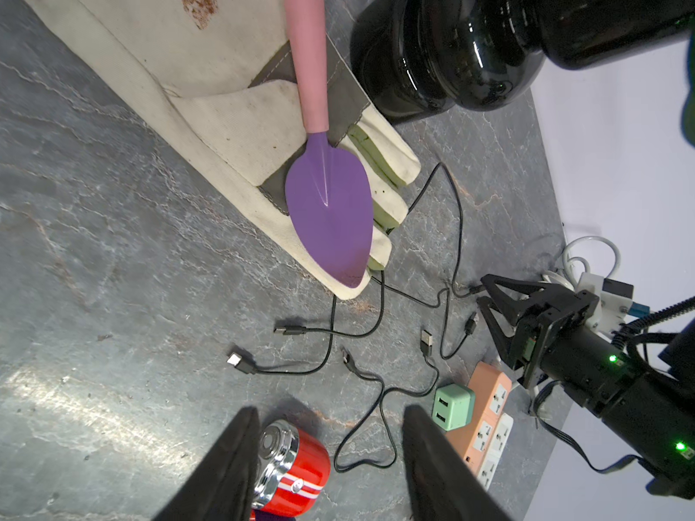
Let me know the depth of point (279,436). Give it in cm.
Somewhere near 21.6 centimeters.
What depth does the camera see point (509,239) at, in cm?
The depth is 43.3 centimeters.
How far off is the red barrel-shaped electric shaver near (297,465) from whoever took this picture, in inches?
Its depth is about 8.5 inches.
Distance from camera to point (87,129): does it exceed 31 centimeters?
nope
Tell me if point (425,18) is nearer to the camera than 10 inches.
yep
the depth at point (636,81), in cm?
Its depth is about 38.7 centimeters.
